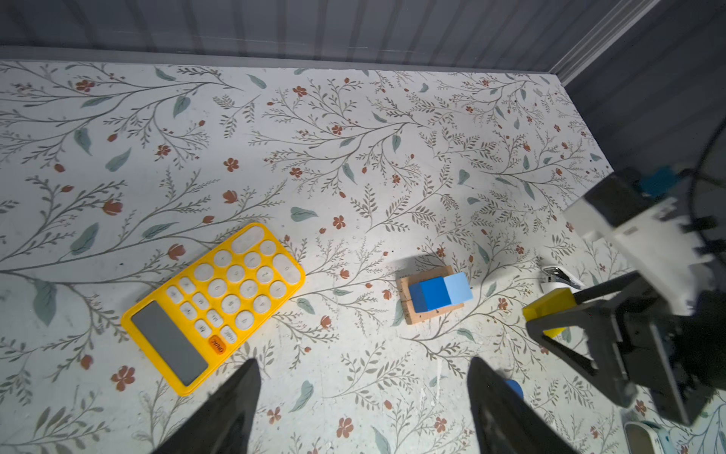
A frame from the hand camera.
With 200 mm more along my pointing direction, would I still be short of the yellow calculator near <197, 317>? -> No
How far sideways must you move the gripper to be aligned with the yellow block near <558, 300> (mm)? No need to be exact. -> Right: 198 mm
distance left right from fingers to the yellow calculator near <197, 317> (mm)? No need to be exact. -> Left: 148 mm
Moving forward 90 mm along where it's aimed, does the hand stay short of the yellow block near <558, 300>? -> Yes
